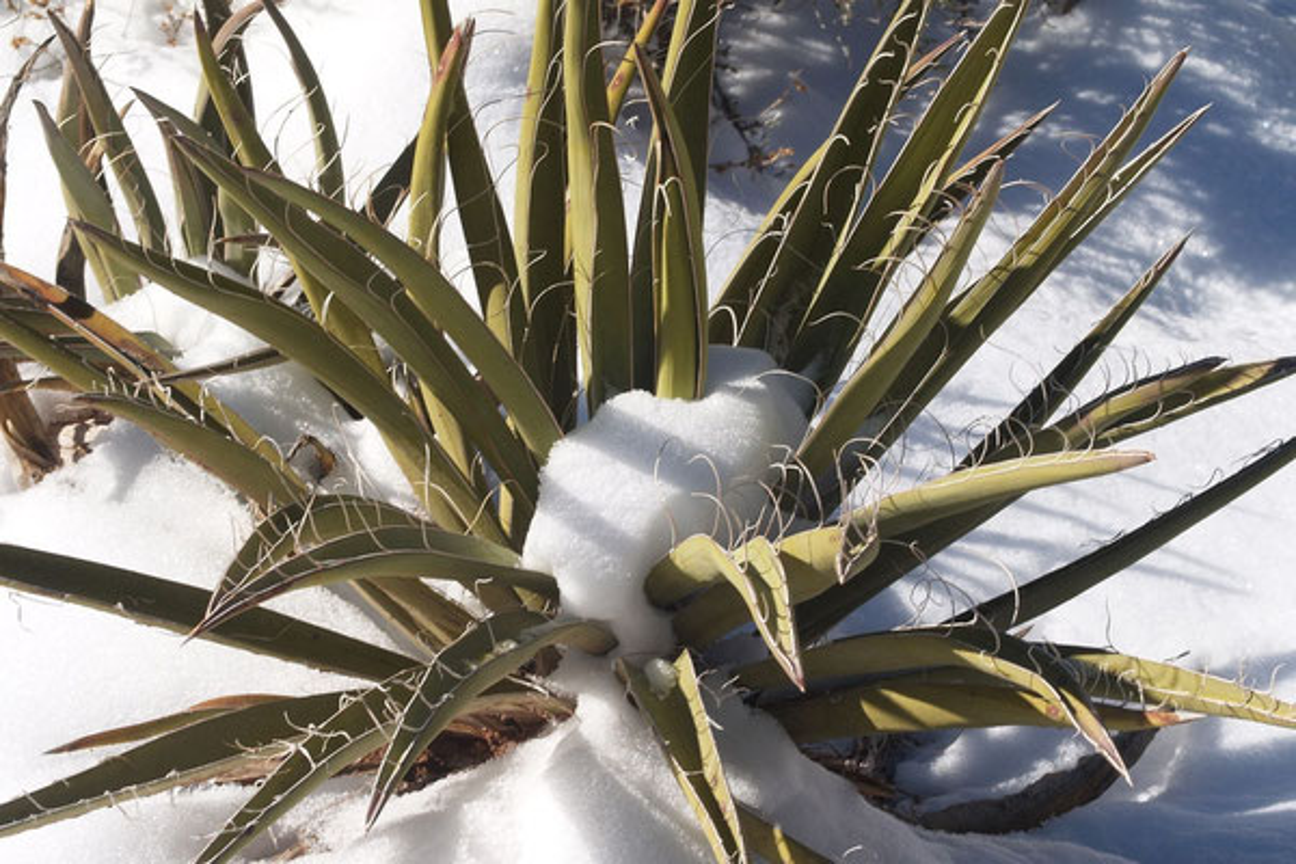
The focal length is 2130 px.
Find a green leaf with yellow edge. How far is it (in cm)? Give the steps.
Location: (936, 709)
Endpoints: (763, 709), (1178, 718)
Span in the image = sqrt((1178 - 763)**2 + (718 - 709)**2) = 415 px
Actual span ~ 20.0 cm
Distance from the camera = focal length * actual span / span in the image = 2130 * 20.0 / 415 = 102.7 cm
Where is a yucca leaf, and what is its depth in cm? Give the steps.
Location: (856, 543)
Endpoints: (675, 625), (1150, 456)
Span in the image = sqrt((1150 - 675)**2 + (625 - 456)**2) = 504 px
Actual span ~ 21.8 cm
Distance from the camera = focal length * actual span / span in the image = 2130 * 21.8 / 504 = 92.1 cm
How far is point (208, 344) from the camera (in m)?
1.17
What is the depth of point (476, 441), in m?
1.06
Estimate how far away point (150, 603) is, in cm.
97.0
